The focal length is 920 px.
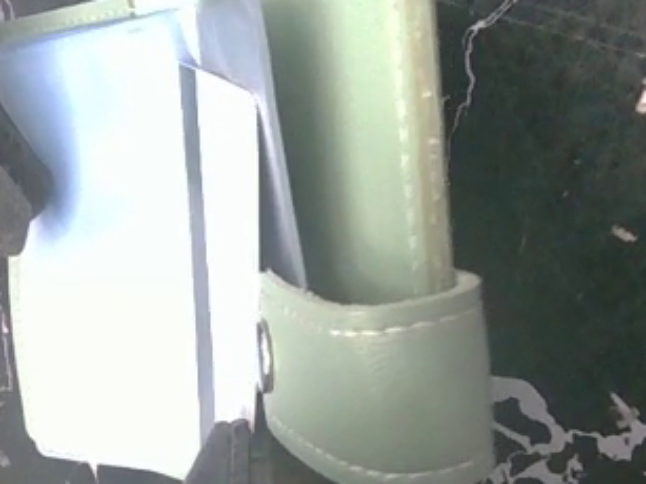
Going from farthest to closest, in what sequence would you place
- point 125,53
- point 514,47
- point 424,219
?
point 125,53 > point 514,47 > point 424,219

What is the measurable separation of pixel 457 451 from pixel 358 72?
0.148 feet

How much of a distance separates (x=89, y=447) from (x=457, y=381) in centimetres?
12.9

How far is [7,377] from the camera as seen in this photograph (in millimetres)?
250

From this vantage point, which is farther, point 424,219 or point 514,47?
point 514,47

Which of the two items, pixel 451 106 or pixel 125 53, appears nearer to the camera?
pixel 451 106

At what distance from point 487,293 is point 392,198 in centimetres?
4.2

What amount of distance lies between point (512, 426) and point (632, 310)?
0.093 feet

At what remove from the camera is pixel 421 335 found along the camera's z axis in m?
0.104

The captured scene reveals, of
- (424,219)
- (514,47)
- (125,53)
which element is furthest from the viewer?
(125,53)

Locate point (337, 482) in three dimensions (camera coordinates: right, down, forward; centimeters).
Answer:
(0.2, 2.9, 10.7)

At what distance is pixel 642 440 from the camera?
5.16 inches

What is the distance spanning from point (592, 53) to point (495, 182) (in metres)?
0.023

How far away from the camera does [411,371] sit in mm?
104

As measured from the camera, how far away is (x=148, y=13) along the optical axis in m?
0.173

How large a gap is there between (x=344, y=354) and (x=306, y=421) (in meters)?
0.012

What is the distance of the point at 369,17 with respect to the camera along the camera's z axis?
103 mm

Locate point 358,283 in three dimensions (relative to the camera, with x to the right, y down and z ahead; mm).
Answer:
(4, 5, 114)

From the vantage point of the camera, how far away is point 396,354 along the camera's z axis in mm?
104

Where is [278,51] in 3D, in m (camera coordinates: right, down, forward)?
(-0.006, -0.024, 0.117)

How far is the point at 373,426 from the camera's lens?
0.105 metres

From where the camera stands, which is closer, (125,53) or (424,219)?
(424,219)

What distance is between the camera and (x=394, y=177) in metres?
0.107
